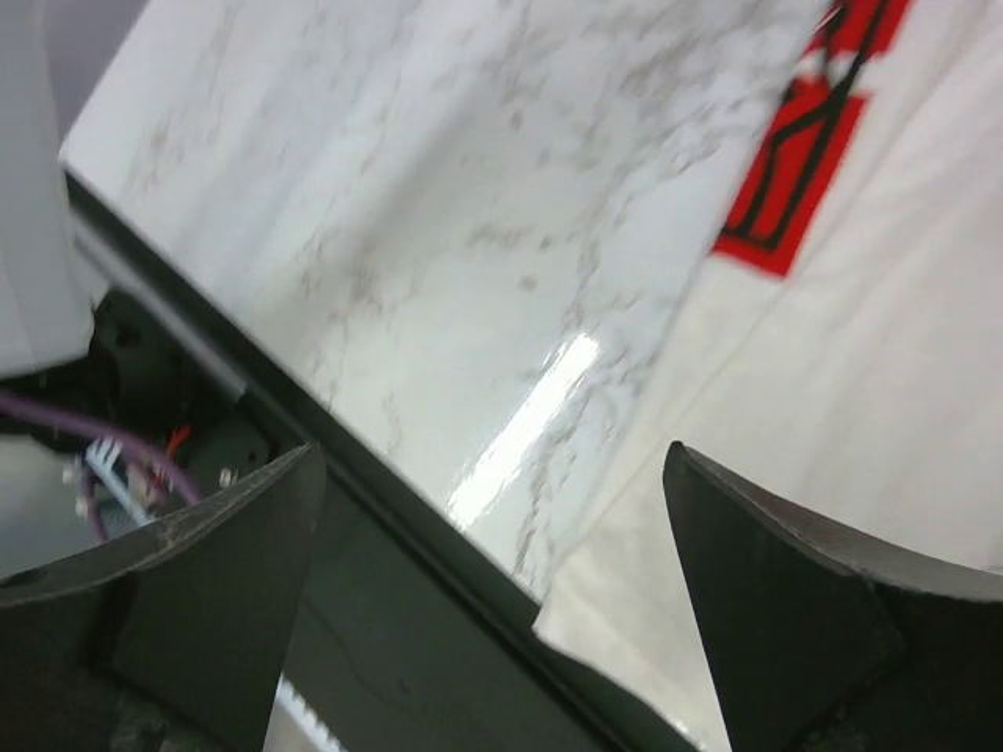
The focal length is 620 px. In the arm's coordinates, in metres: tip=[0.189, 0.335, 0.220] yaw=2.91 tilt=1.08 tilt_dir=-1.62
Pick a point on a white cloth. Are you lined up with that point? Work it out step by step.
White cloth: at (837, 383)
Spot straight below the gripper: (609, 479)
Offset right in the picture ≈ 0.116 m
Offset up in the picture ≈ 0.045 m
Picture right, in the arm's axes = (cos(yaw), sin(yaw)) = (cos(2.91), sin(2.91)) = (-0.973, 0.230)
Picture up, in the arm's axes = (-sin(yaw), cos(yaw)) = (-0.230, -0.973)
Move = offset right * picture right + offset up * picture up = 0.116 * (-0.973, 0.230) + 0.045 * (-0.230, -0.973) = (-0.123, -0.017) m
Target = tip + move = (0.189, 0.335) + (-0.123, -0.017) = (0.066, 0.318) m
Length of the move = sqrt((-0.123)^2 + (-0.017)^2) = 0.124 m
Lined up (within 0.02 m)? 0.124 >= 0.02, so no
